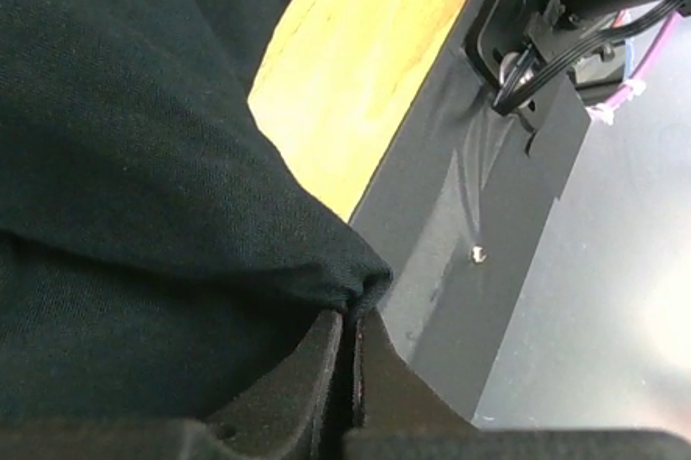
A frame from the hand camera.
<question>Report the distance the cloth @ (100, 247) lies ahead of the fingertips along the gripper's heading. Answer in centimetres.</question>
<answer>1.2 centimetres</answer>
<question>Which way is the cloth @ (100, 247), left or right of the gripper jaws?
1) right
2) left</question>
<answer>2) left</answer>
